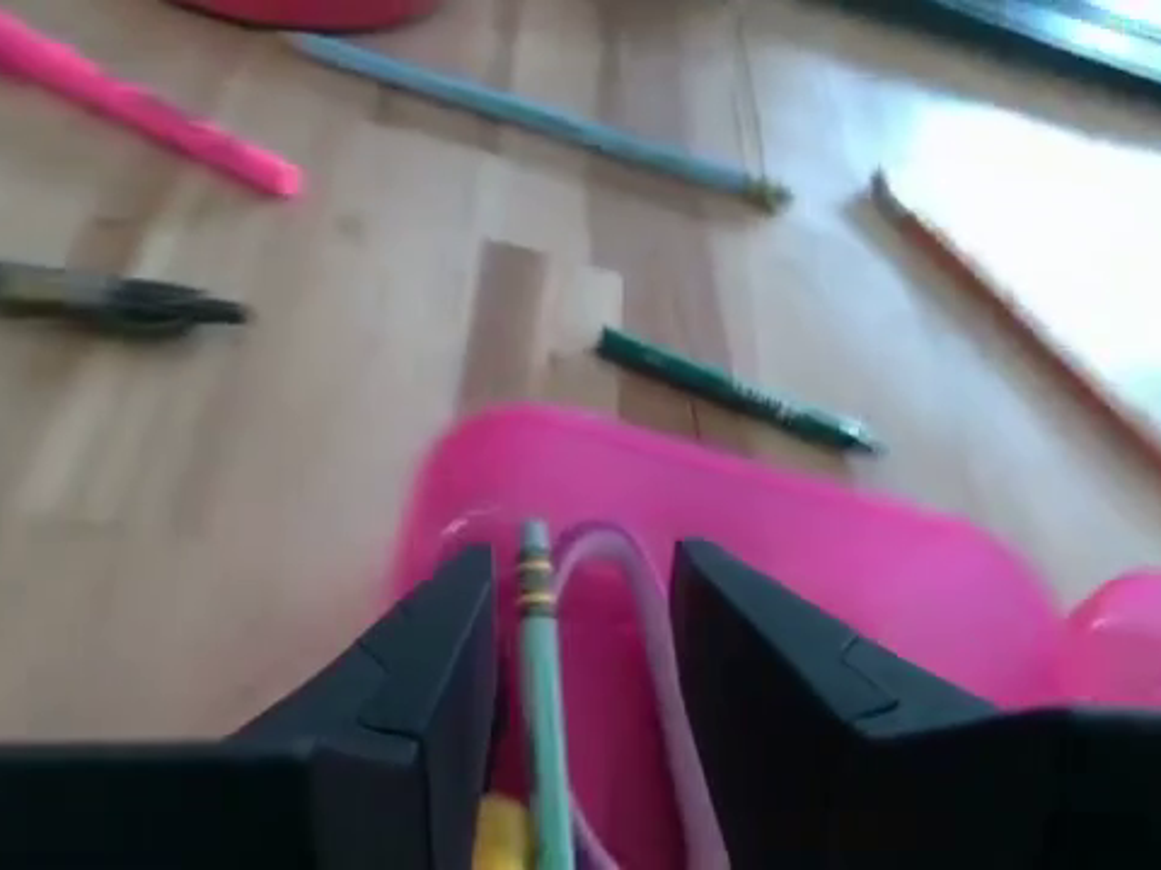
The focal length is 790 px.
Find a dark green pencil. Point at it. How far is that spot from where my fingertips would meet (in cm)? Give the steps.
Where the fingertips would meet: at (580, 575), depth ≈ 10.9 cm
Dark green pencil: at (734, 385), depth ≈ 22.4 cm
Ahead = object depth − fingertip depth = 22.4 − 10.9 = 11.5 cm
Right of the fingertips ≈ 5.5 cm
Down from the fingertips ≈ -3.5 cm
Straight-line distance = √(ahead² + right² + down²) = √(11.5² + 5.5² + (-3.5)²) = 13.2 cm
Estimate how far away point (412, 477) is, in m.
0.187
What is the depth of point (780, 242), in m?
0.270
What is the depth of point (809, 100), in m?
0.326
